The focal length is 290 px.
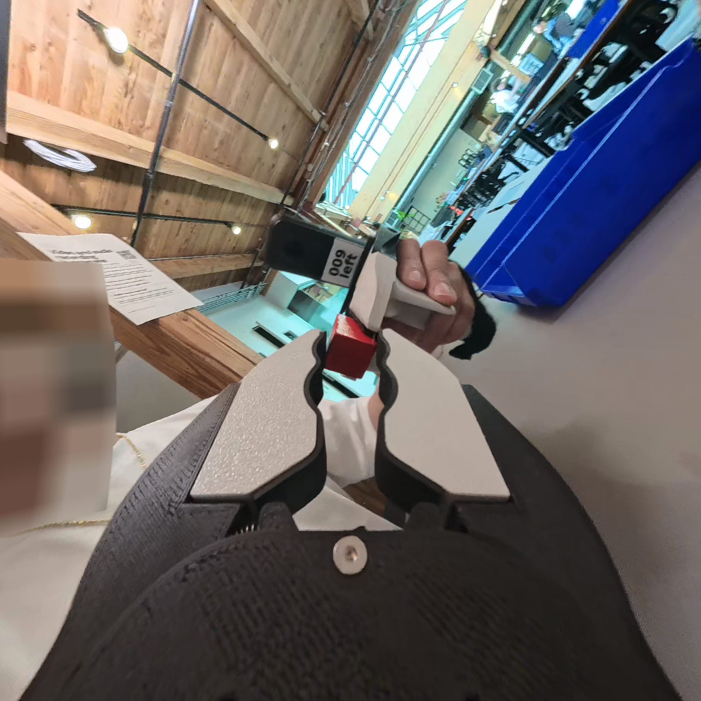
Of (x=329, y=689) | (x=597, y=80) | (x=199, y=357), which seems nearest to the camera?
(x=329, y=689)

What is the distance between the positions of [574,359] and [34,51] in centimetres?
311.6

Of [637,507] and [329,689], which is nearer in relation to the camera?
[329,689]

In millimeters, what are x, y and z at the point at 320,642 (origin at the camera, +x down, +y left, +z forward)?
(41, 4, 41)

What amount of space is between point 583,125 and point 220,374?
1003 millimetres

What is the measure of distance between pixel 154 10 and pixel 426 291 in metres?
3.403

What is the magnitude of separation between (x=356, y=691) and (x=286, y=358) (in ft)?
0.273

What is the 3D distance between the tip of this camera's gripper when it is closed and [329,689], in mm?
119

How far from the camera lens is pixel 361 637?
0.041m

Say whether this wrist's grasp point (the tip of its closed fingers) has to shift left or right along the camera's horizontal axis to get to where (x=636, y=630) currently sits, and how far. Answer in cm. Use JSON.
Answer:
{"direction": "right", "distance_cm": 4.3}

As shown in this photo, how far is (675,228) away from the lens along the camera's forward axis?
0.987ft

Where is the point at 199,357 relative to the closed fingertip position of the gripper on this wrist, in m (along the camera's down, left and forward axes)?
(0.029, 0.470, 0.772)

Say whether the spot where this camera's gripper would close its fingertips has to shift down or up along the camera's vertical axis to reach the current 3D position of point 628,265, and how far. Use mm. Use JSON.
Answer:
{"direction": "up", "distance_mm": 88}

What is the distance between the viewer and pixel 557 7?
13.493ft

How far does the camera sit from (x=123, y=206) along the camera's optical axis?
2.858m

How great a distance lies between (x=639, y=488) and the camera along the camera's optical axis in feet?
0.614

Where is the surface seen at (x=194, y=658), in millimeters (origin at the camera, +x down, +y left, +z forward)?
(41, 21, 40)

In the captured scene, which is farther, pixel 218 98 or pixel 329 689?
pixel 218 98

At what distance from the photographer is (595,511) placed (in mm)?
201

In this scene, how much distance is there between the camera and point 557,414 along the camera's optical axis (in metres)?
0.283

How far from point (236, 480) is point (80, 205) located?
3603 mm

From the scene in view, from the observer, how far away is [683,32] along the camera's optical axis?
284.8cm

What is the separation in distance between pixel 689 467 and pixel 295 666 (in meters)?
0.246

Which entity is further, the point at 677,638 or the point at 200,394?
the point at 200,394

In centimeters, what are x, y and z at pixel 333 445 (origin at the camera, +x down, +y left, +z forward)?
(14.0, 2.5, 43.5)

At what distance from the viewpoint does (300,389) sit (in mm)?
92

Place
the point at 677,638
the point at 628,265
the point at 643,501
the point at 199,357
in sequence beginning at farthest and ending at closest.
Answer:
1. the point at 199,357
2. the point at 628,265
3. the point at 643,501
4. the point at 677,638
